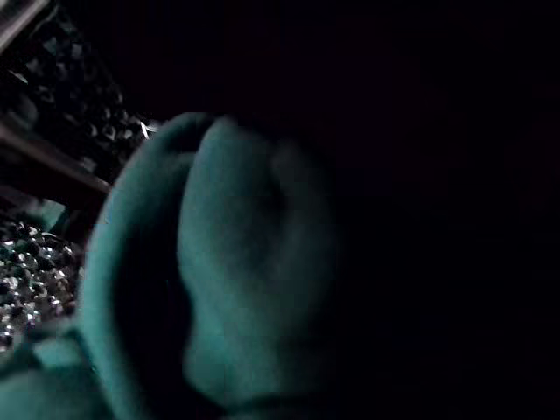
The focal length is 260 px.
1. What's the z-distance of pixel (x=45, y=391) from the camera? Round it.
4 centimeters
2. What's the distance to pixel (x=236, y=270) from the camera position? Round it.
4 centimeters
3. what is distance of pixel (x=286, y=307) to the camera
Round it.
4 centimeters
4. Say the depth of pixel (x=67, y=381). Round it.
4 centimeters
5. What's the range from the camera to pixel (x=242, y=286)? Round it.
4 centimeters
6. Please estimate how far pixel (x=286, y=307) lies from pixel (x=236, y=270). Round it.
1 centimeter
